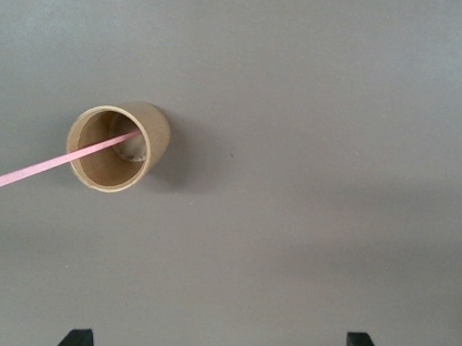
[request] In Hebrew reading order, which of the brown cup at (111, 170) or the pink chopstick at (0, 181) would be read last?
[reply] The pink chopstick.
[request] When the pink chopstick at (0, 181) is pulled away from the brown cup at (111, 170), which side of the pink chopstick at (0, 181) goes last, right or left?
[reply] Right.
[request] If both were the same real size, which would look smaller in the photo: the brown cup at (111, 170) or the pink chopstick at (0, 181)?
[reply] The brown cup.
